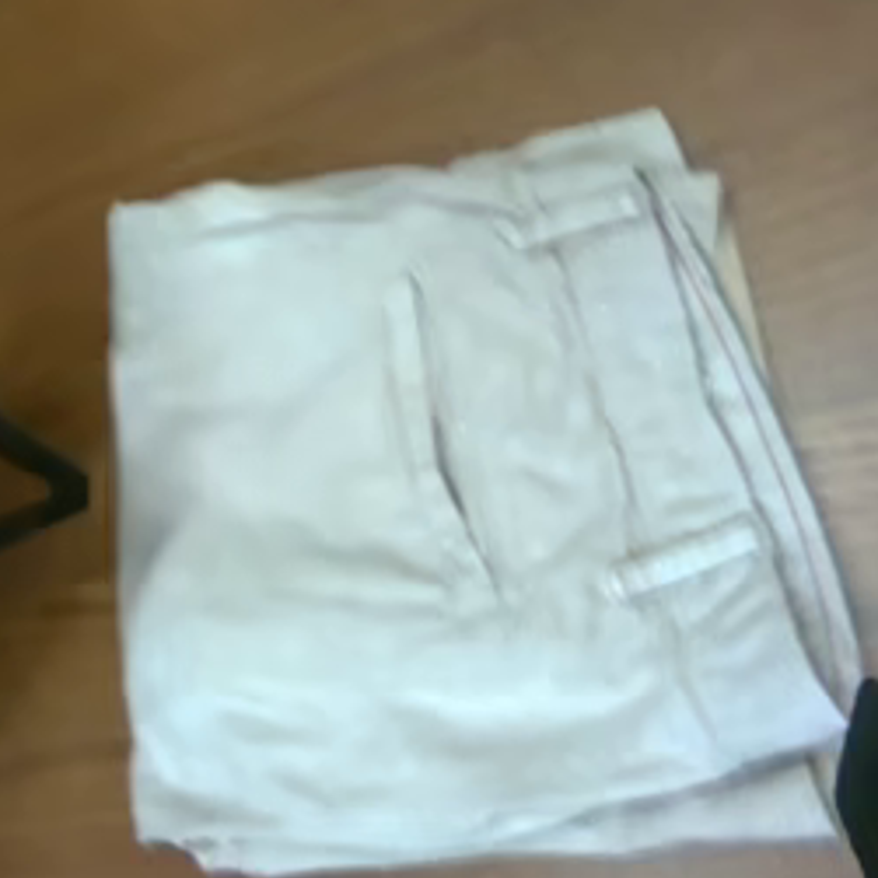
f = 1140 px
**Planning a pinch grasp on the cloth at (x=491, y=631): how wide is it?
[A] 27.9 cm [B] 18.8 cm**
[A]

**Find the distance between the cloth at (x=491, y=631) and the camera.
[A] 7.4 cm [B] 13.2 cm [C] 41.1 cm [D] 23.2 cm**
[C]

